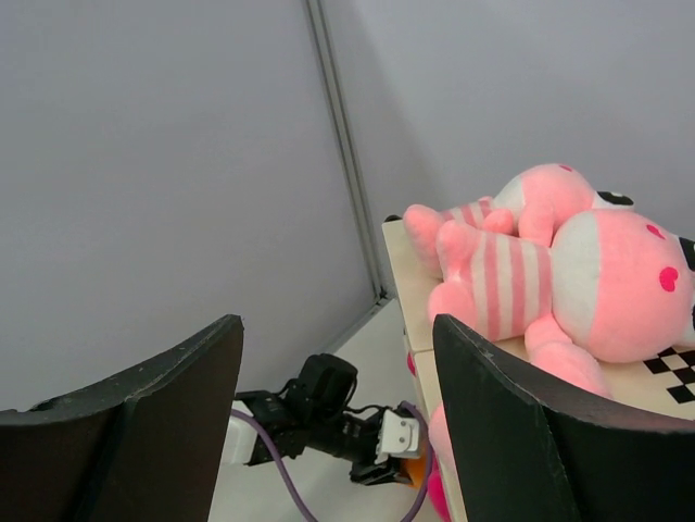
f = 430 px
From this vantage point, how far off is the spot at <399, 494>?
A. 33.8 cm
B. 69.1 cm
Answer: B.
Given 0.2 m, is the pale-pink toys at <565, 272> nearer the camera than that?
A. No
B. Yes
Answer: A.
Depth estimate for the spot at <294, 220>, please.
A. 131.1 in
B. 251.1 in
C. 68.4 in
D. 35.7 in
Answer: D.
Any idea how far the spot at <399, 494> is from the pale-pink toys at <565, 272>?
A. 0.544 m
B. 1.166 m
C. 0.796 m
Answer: A.
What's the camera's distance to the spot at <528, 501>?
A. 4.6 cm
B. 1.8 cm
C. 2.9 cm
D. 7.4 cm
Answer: D.
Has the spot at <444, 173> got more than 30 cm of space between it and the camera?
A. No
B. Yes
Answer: B.
